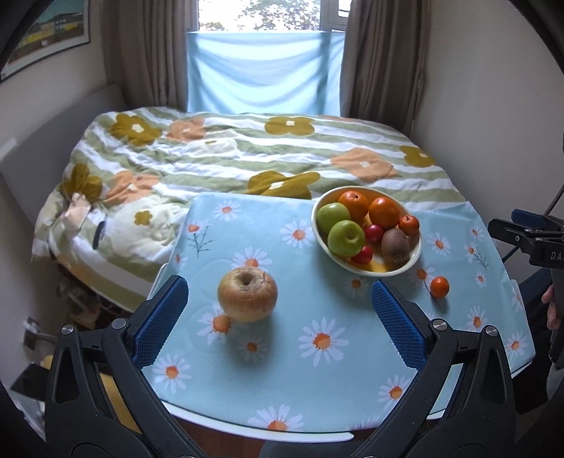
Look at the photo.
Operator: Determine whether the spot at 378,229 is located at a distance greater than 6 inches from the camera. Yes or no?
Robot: Yes
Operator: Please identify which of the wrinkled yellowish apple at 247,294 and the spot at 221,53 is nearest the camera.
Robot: The wrinkled yellowish apple at 247,294
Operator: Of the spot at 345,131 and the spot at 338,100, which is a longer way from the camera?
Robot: The spot at 338,100
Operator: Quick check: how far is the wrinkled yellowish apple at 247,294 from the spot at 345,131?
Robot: 42.2 inches
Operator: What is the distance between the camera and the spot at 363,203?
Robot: 14.0 inches
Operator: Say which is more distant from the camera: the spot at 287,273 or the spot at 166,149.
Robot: The spot at 166,149
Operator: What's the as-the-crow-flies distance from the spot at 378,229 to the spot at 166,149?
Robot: 39.8 inches
